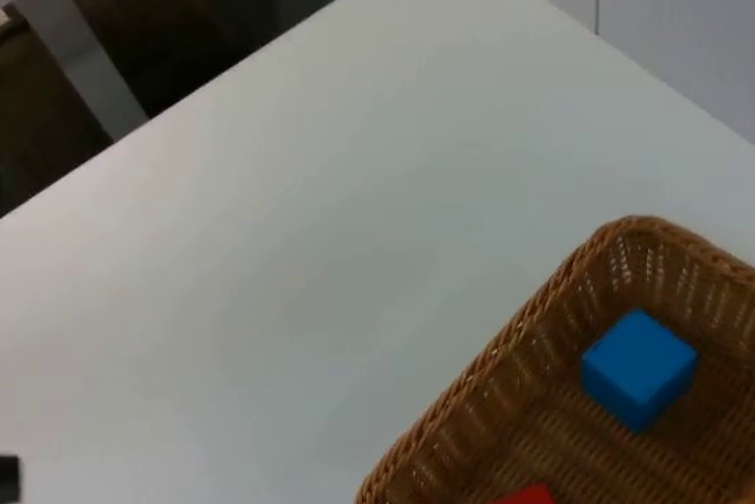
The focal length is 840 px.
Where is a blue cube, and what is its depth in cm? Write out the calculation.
Location: (636, 370)
Edge pixels: (602, 404), (672, 334)
Span in pixels = √((672 − 602)² + (404 − 334)²) = 99 px
True span ≈ 6.4 cm
Distance from the camera = focal length × true span ÷ span in pixels = 840 × 6.4 ÷ 99 = 54.3 cm
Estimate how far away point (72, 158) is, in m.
1.773
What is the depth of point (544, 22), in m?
0.753
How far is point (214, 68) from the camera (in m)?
1.855
